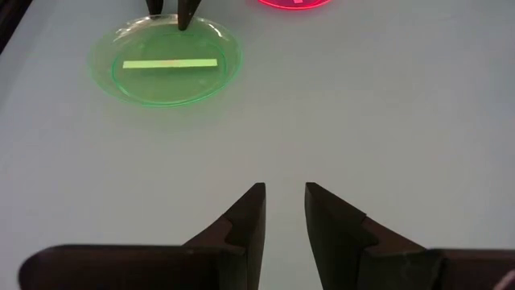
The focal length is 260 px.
<question>Looking through the wrist camera, do I go up or down to face the lime-green plate at (x=162, y=67) head-on?</question>
<answer>Up.</answer>
<question>Looking down the gripper's axis, how far ahead of the tips is the lime-green plate at (x=162, y=67)?</question>
<answer>21.1 centimeters.</answer>
<question>On which side, left or right, of the fingers is the lime-green plate at (x=162, y=67)?</question>
<answer>Left.</answer>
